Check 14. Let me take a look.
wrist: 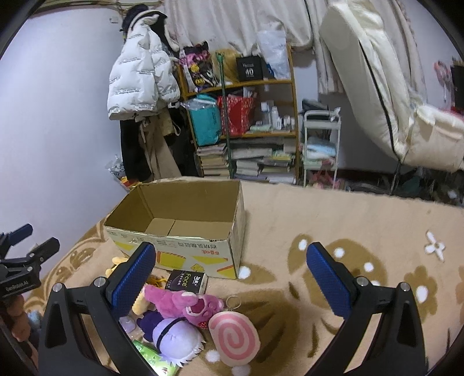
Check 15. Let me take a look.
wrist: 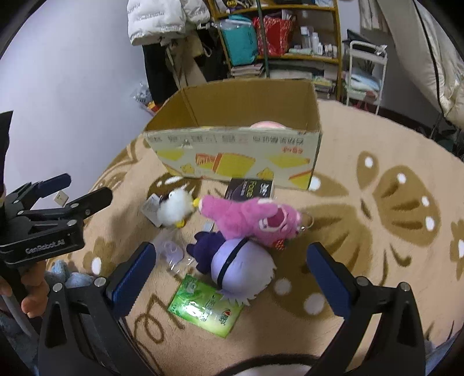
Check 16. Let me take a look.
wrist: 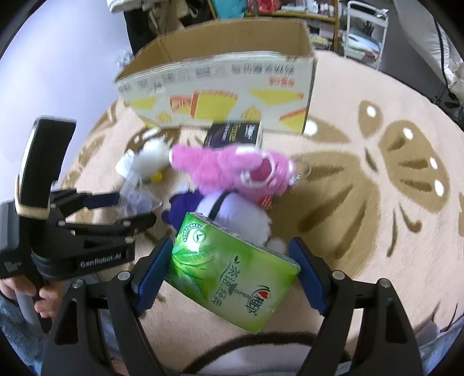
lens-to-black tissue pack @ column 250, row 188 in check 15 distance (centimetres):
24.5
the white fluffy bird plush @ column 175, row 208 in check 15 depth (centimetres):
24.5
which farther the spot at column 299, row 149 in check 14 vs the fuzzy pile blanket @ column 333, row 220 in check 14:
spot at column 299, row 149 in check 14
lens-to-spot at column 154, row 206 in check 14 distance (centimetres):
40.5
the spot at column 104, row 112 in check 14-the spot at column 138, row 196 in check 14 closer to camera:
spot at column 138, row 196 in check 14
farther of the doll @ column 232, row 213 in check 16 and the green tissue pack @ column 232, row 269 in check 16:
doll
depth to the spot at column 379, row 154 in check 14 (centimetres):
99.1
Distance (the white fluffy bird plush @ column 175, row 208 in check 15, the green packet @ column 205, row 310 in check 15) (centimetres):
14.3
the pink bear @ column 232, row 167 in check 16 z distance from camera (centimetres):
16.1
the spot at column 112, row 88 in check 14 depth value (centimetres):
68.1
